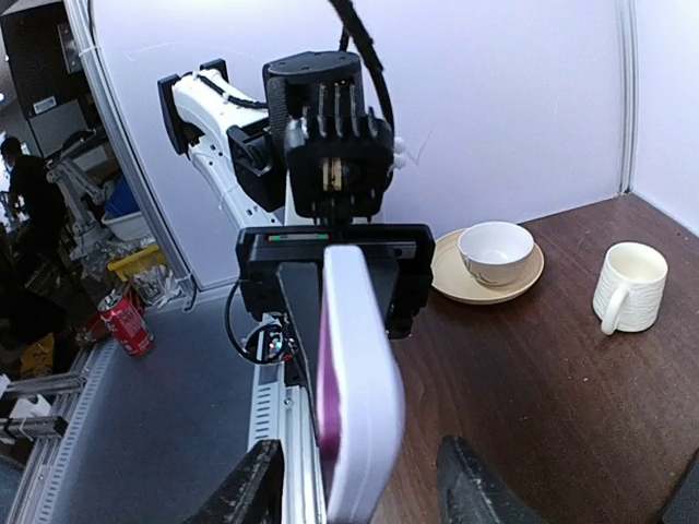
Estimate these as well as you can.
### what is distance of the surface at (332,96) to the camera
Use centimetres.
12.1

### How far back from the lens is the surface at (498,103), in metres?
0.618

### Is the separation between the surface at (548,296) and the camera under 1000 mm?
Yes.

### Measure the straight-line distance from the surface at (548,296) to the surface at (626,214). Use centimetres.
32.4

